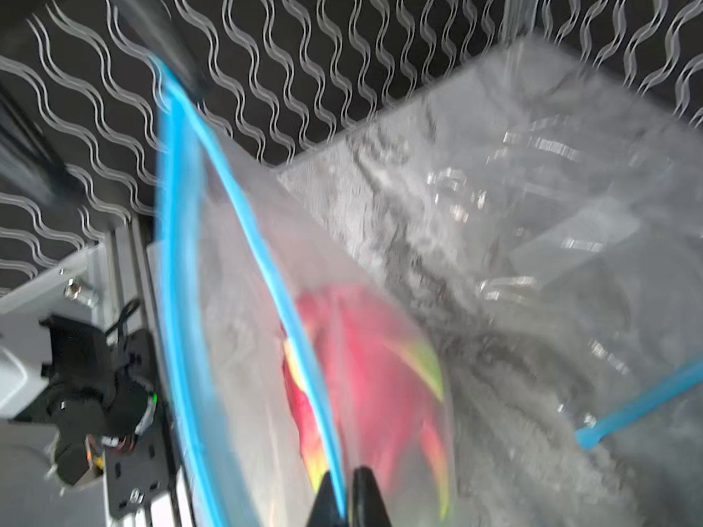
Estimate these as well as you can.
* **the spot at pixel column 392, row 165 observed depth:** 21.6 inches
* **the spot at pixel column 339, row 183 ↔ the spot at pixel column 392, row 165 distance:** 3.2 inches
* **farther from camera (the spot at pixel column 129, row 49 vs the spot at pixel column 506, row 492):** the spot at pixel column 129, row 49
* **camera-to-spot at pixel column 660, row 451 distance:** 12.5 inches
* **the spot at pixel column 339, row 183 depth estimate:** 21.7 inches
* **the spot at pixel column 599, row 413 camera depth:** 13.4 inches
